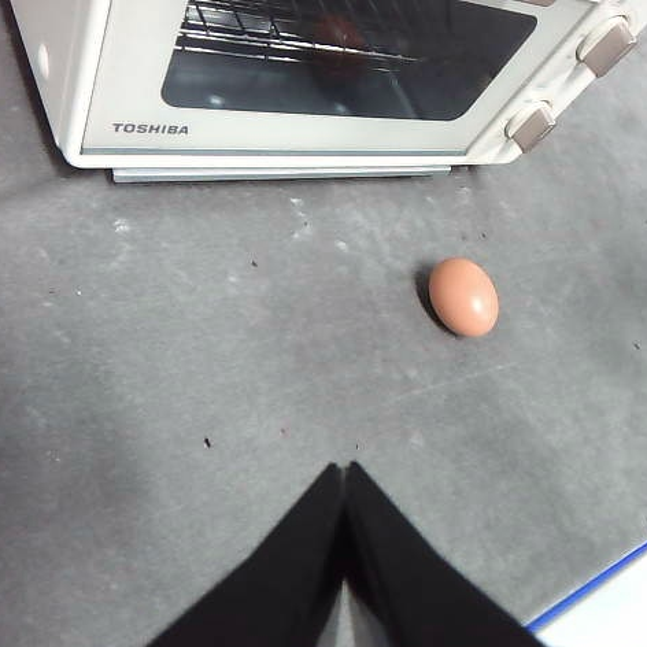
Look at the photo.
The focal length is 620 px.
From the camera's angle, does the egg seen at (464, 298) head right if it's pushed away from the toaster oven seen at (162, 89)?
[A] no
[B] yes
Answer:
B
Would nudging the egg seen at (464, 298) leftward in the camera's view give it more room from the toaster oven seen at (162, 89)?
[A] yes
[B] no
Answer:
B
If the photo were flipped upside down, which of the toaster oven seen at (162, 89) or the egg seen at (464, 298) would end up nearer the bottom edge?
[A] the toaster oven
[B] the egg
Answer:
A
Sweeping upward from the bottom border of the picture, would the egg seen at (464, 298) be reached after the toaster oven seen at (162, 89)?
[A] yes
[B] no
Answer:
B
